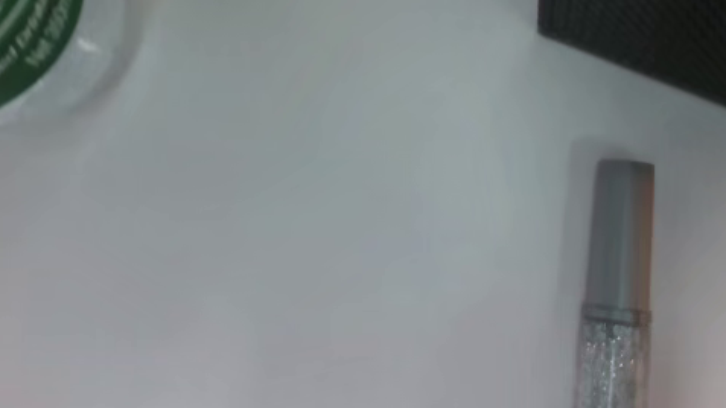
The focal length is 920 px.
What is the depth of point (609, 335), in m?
0.19
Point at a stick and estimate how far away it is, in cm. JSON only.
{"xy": [609, 329], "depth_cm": 19.4}
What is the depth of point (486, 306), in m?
0.20
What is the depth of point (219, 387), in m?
0.21
